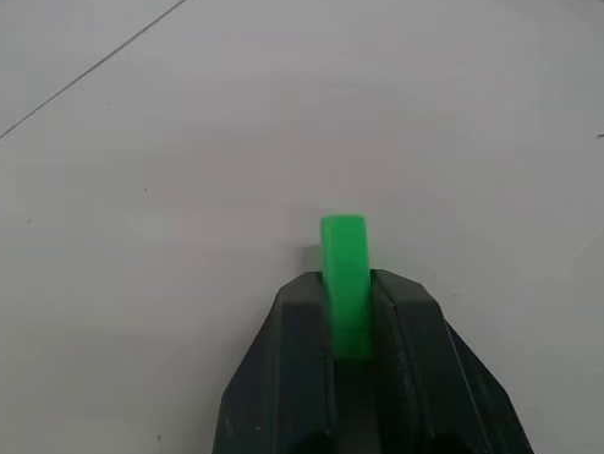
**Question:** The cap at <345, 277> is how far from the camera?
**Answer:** Maybe 9.1 cm.

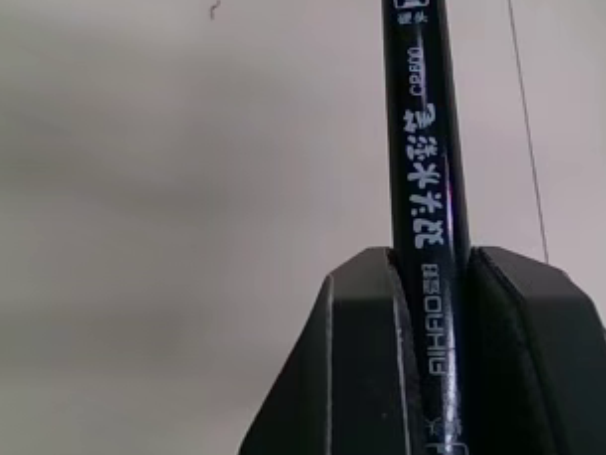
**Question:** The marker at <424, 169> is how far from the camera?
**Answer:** Maybe 9.5 cm.

